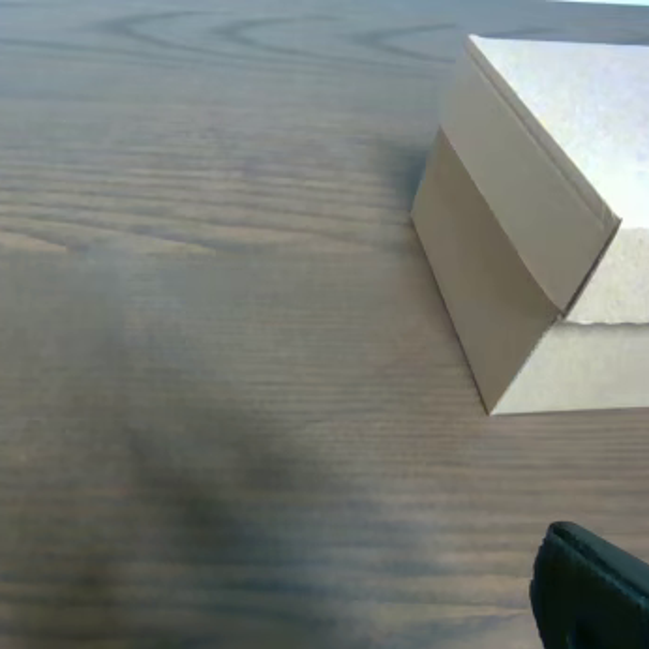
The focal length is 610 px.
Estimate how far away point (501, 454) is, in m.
0.249
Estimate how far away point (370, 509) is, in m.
0.229
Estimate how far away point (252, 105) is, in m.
0.405
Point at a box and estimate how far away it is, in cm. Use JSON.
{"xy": [631, 203], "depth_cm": 18.2}
